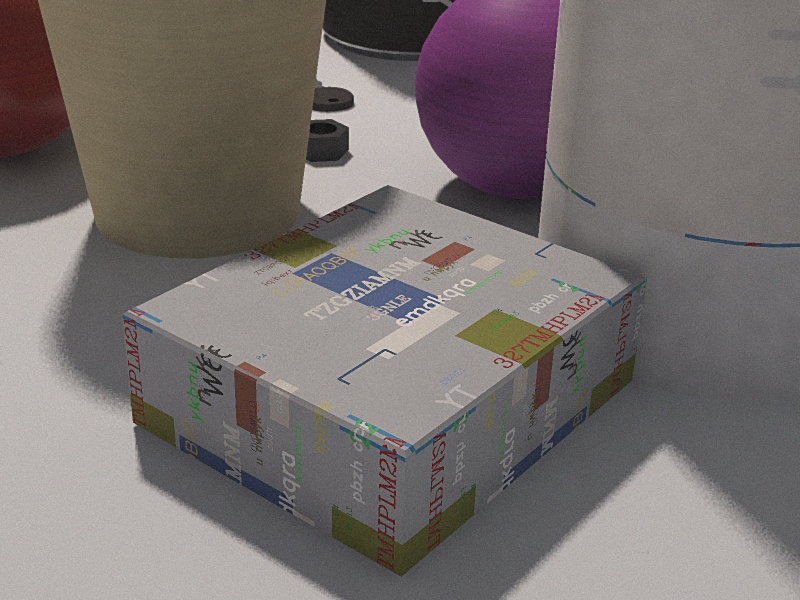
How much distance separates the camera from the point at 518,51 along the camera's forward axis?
1.084 feet

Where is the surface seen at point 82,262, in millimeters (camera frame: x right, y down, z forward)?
(-87, -10, 330)

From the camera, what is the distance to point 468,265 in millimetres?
272

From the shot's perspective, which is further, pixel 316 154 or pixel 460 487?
pixel 316 154

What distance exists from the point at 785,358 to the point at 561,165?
6.8 cm

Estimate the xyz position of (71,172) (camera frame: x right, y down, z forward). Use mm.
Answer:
(-104, -40, 382)

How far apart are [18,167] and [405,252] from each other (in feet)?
0.545

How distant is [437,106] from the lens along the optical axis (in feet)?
1.134

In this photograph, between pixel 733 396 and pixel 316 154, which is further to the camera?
pixel 316 154

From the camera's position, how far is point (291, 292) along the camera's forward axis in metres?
0.259

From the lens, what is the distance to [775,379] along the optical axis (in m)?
0.277

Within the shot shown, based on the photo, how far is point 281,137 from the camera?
1.068ft

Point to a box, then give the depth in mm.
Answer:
(384, 366), 234 mm

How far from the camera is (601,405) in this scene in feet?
0.900

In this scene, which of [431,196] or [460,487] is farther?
[431,196]

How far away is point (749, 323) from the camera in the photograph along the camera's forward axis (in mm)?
269

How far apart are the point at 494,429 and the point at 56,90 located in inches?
7.84

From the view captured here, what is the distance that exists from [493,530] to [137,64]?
5.77 inches
